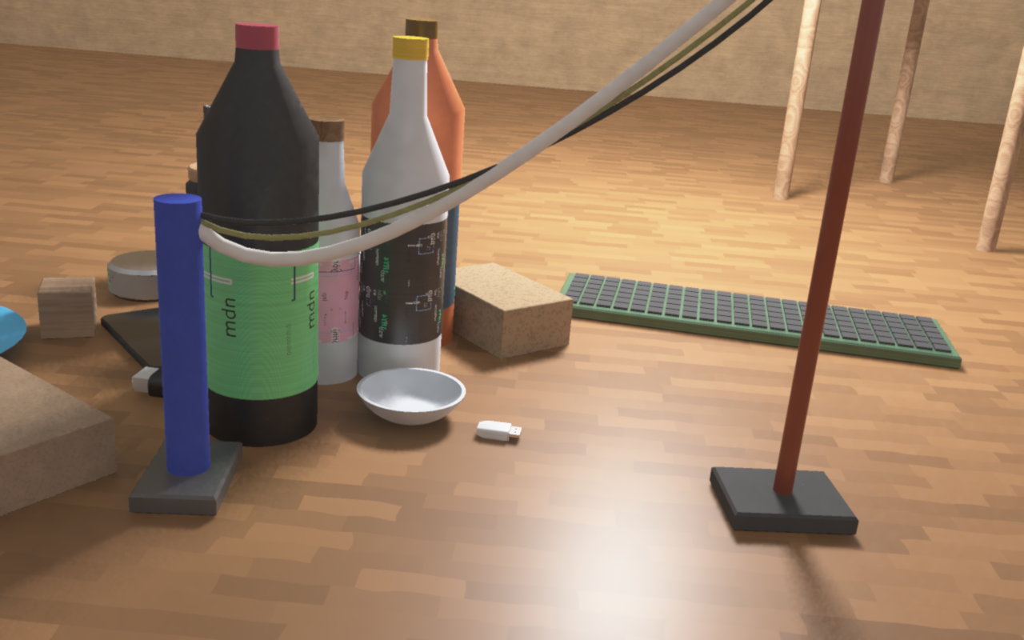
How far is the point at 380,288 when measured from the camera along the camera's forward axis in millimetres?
865

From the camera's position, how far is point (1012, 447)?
86.4cm

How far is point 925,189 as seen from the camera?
2.011 meters

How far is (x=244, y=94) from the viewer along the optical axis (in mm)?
691

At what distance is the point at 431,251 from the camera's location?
2.828ft

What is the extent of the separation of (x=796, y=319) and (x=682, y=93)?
7.448 feet

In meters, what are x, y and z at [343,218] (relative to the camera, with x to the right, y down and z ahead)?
(-0.144, -0.086, 0.845)

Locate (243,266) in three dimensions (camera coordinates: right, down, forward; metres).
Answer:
(-0.194, -0.038, 0.715)

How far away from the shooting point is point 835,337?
41.77 inches

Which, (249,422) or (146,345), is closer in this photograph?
(249,422)

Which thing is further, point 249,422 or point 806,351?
point 249,422

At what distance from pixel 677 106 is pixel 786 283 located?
1833mm

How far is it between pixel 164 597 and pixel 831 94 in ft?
9.961

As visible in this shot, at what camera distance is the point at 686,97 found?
3.238m

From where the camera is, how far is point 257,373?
74.3 cm

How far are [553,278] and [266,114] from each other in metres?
0.598

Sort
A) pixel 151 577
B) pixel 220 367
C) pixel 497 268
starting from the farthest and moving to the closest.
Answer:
pixel 497 268 > pixel 220 367 > pixel 151 577
